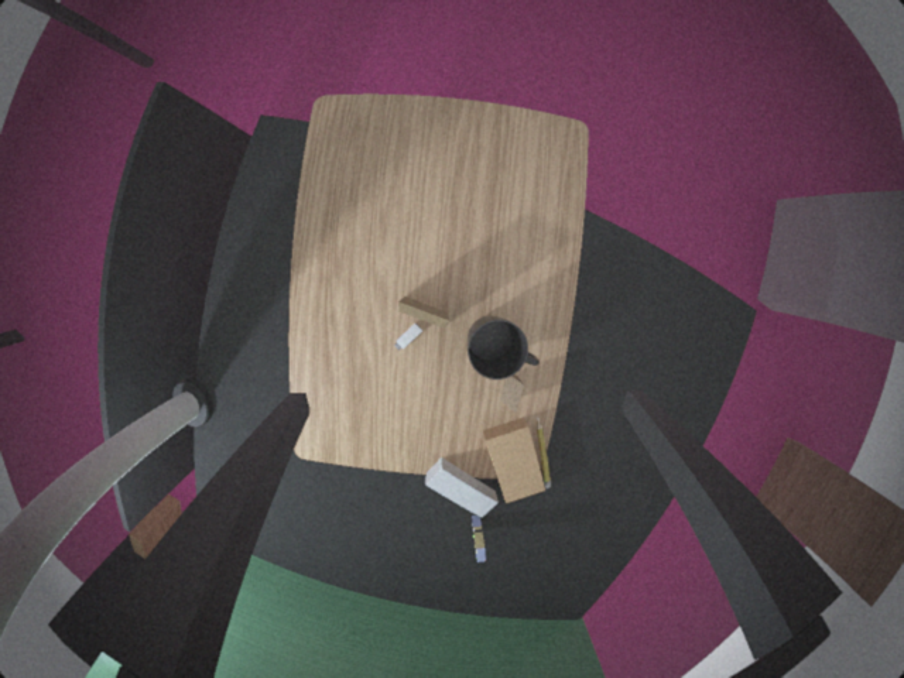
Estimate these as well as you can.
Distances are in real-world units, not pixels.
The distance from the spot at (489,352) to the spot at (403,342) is 12.6 cm.
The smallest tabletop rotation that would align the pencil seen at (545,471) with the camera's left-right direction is 76°.
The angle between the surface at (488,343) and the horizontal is 0°.
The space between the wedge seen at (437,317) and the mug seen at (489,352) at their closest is 3.3 cm.
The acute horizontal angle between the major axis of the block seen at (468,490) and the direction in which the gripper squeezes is 38°.
